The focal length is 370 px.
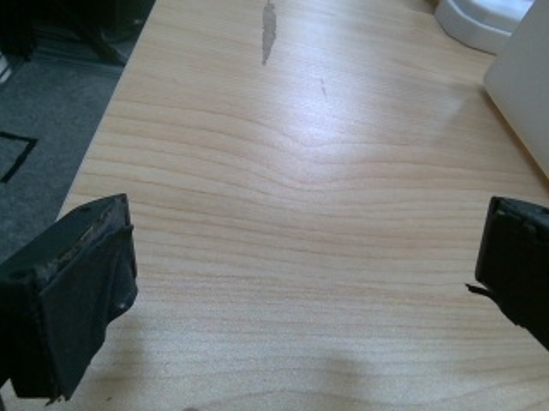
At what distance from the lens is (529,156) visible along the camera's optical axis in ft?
0.835

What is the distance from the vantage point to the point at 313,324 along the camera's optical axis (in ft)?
0.462

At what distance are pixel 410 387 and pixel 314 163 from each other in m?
0.113

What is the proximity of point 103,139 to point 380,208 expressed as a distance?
140mm

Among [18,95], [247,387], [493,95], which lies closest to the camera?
[247,387]

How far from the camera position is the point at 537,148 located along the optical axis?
241 millimetres

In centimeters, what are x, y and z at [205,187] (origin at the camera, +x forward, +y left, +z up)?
(17.1, 3.2, 0.8)

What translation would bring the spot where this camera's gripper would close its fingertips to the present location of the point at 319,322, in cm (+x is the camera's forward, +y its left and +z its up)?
(2.9, -1.0, -3.7)

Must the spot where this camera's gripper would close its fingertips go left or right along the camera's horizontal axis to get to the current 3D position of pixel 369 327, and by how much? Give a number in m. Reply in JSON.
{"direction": "right", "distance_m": 0.030}

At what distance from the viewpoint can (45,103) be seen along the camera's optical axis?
123.0 centimetres

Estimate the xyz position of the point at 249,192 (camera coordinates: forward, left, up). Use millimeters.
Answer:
(176, 12, 6)

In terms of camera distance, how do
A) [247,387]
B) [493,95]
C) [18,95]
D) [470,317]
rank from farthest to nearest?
[18,95] > [493,95] > [470,317] > [247,387]

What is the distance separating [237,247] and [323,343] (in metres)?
0.050

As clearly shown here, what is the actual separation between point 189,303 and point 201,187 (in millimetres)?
57

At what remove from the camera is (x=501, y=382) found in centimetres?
14.4

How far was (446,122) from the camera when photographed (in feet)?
0.850

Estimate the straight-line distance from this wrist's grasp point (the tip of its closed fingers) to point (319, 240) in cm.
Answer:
5.6

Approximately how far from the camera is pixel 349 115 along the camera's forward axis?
236 mm

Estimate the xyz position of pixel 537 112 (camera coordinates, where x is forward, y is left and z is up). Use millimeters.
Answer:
(241, -170, 60)

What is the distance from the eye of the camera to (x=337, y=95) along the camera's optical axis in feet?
0.817

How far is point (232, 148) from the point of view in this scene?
192 mm

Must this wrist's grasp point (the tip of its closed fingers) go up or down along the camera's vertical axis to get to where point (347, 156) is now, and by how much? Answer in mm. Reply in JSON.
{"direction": "up", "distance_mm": 35}

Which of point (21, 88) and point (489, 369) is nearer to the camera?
point (489, 369)

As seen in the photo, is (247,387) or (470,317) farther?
(470,317)

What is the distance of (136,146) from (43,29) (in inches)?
66.35

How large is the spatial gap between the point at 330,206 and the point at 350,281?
4.1cm

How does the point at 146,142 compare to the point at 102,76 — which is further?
the point at 102,76
